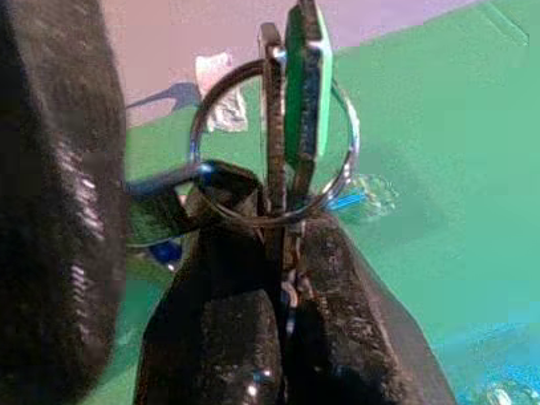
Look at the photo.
Can you tell me which is farther away, point (340, 237) or point (462, 206)? Answer: point (462, 206)
Tell me the distance from the viewpoint to point (437, 71). Answer in meters. Number only. Answer: 0.290
Depth estimate for point (169, 47), please. Answer in meters. Number only. Answer: 0.333
